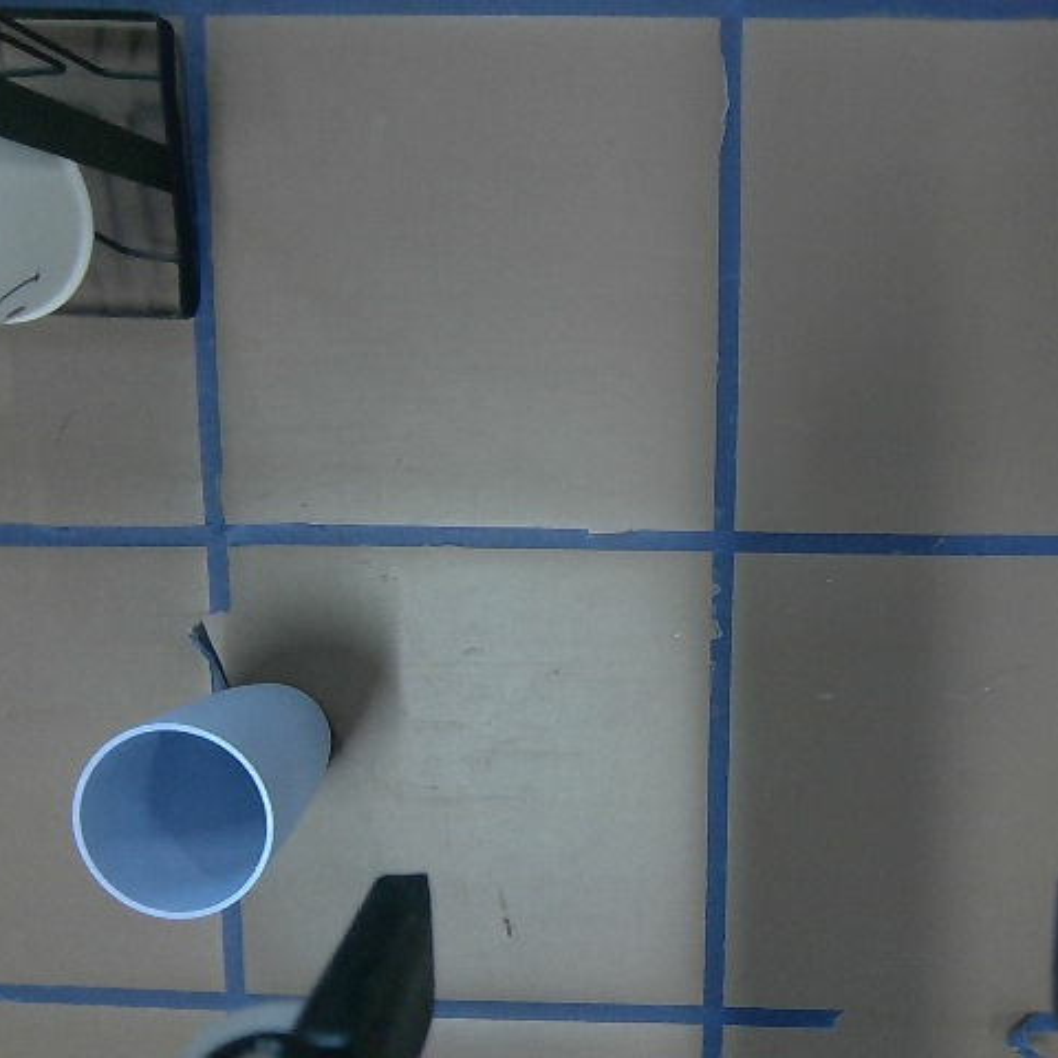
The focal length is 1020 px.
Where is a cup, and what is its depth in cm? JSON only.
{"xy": [188, 803], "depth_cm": 45.9}
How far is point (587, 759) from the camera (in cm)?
49.3
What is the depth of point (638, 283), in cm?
46.4
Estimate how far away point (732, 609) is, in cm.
48.2
